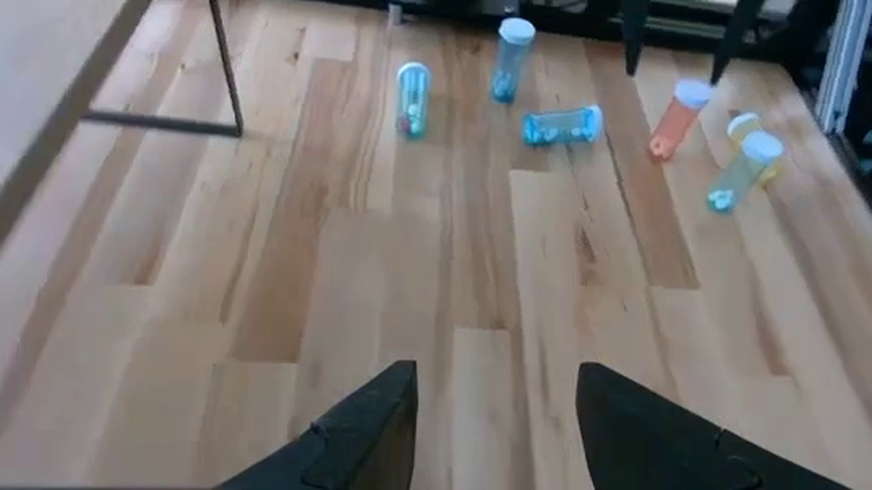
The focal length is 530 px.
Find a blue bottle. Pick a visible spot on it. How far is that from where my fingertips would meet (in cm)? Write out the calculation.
Where the fingertips would meet: at (507, 388), depth ~ 11.0 cm
Blue bottle: at (576, 124), depth ~ 42.8 cm
Ahead = object depth - fingertip depth = 42.8 - 11.0 = 31.8 cm
Right of the fingertips ~ 8.6 cm
Down from the fingertips ~ -16.0 cm
Total distance = sqrt(ahead**2 + right**2 + down**2) = sqrt(31.8**2 + 8.6**2 + (-16.0)**2) = 36.6 cm
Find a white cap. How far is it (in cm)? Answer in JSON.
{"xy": [514, 30], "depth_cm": 40.5}
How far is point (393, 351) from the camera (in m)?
0.305
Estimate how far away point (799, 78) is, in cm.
54.1
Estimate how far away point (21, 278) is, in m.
0.296
